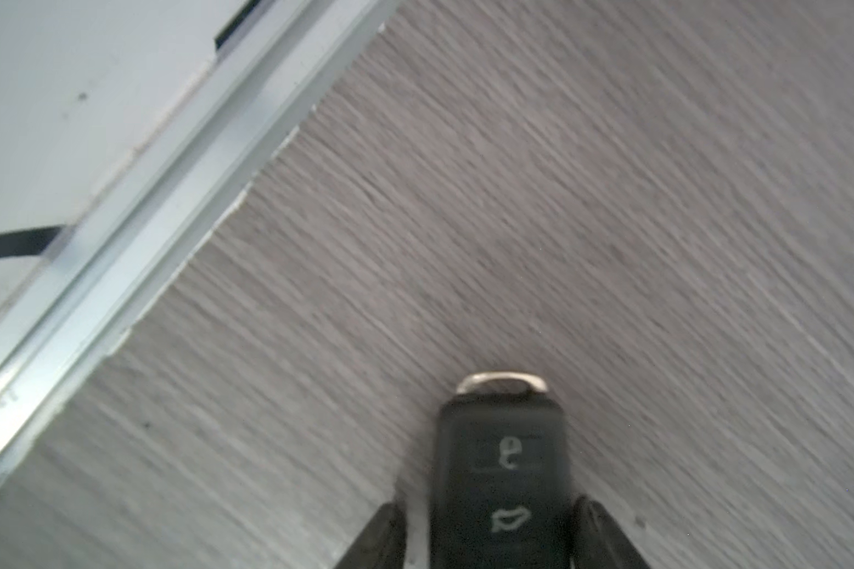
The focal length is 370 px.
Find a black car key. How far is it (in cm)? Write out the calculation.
Position in the image: (501, 465)
Endpoints: (430, 515), (569, 515)
Size in the image = 569 - 430 = 139 px
Physical size ~ 3.2 cm
Distance = focal length * physical size / size in the image = 370 * 3.2 / 139 = 8.5 cm
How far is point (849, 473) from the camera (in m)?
0.110
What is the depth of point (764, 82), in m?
0.112
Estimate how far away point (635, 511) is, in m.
0.104
